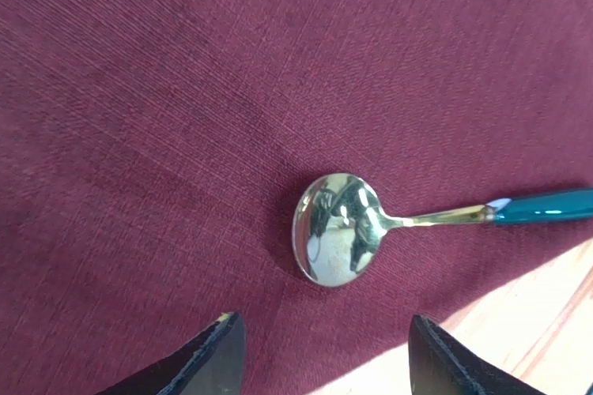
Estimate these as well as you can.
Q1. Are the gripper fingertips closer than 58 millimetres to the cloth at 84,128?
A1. no

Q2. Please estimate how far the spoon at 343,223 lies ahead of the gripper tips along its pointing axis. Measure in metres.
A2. 0.047

